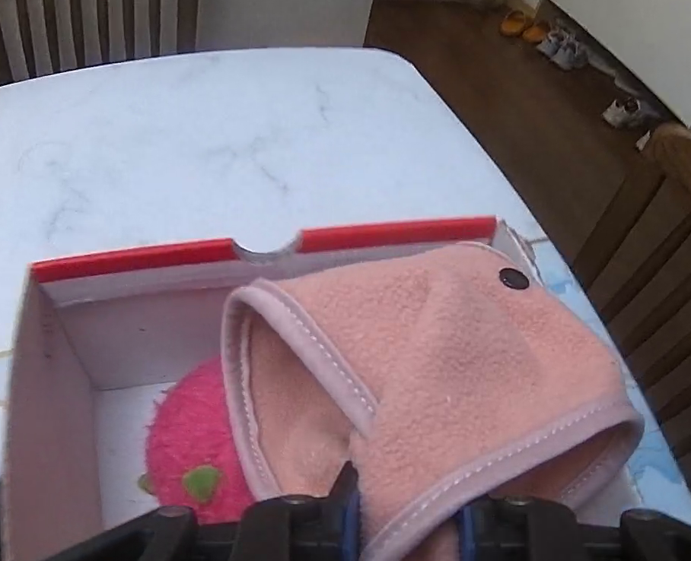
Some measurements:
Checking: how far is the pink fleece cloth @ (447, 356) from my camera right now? Its depth is about 12.4 centimeters.
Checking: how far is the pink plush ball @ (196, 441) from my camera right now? Its depth is about 19.7 centimeters.
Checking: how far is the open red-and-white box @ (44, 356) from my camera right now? Its depth is about 20.1 centimeters.
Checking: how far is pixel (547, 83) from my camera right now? Its depth is about 200.5 centimeters.
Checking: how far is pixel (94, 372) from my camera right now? Its depth is about 25.6 centimeters.
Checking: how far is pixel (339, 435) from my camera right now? Its depth is about 12.8 centimeters.
